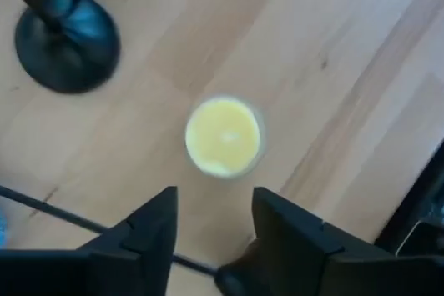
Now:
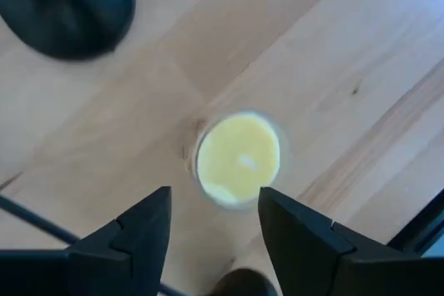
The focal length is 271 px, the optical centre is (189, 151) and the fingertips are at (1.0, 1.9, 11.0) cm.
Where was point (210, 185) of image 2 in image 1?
[204, 163]
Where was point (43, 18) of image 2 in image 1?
[56, 62]
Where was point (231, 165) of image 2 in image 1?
[217, 143]
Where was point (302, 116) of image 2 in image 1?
[280, 96]
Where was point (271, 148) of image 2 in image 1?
[249, 123]
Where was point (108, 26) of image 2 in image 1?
[100, 59]
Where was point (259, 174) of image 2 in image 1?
[244, 146]
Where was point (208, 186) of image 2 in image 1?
[202, 165]
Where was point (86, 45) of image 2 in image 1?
[89, 77]
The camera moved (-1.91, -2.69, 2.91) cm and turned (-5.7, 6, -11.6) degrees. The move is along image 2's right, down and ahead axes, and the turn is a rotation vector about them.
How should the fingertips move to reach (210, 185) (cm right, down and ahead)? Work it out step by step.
In image 1: (204, 163)
Lens distortion: small
Corrected for the turn = (204, 163) rotated by (5.7, -6, 11.6) degrees = (176, 136)
Parallax in y = 136 - 185 = -49 px
Pixels from centre = 136 - 151 = -15 px
Depth = (focal length × move down - pixels from centre × move ahead) / parallax = (271 × (-2.69) - (-15) × 2.91) / (-49) = (-728.99 - (-43.65)) / (-49) = -685.34 / (-49) = 14.0 cm
Right of the camera = (x - centre x) × depth / focal length = (210 - 189) × 14.0 / 271 = 1.1 cm
Down from the camera = (y - centre y) × depth / focal length = (185 - 151) × 14.0 / 271 = 1.8 cm
From the fingertips = (right, down, depth) - fingertips = (1.1, 1.8, 14.0) - (1.0, 1.9, 11.0) = (0.1, -0.1, 3.0) cm
Would closing now pinch that exact spot? no
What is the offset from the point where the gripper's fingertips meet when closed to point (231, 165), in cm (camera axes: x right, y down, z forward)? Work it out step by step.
In image 1: (217, 143)
Lens distortion: small
Corrected for the turn = (217, 143) rotated by (5.7, -6, 11.6) degrees = (193, 119)
Parallax in y = 119 - 165 = -46 px
Pixels from centre = 119 - 151 = -32 px
Depth = (focal length × move down - pixels from centre × move ahead) / parallax = (271 × (-2.69) - (-32) × 2.91) / (-46) = (-728.99 - (-93.12)) / (-46) = -635.87 / (-46) = 13.8 cm
Right of the camera = (x - centre x) × depth / focal length = (231 - 189) × 13.8 / 271 = 2.1 cm
Down from the camera = (y - centre y) × depth / focal length = (165 - 151) × 13.8 / 271 = 0.7 cm
From the fingertips = (right, down, depth) - fingertips = (2.1, 0.7, 13.8) - (1.0, 1.9, 11.0) = (1.1, -1.2, 2.8) cm
Would closing now pinch that exact spot? no
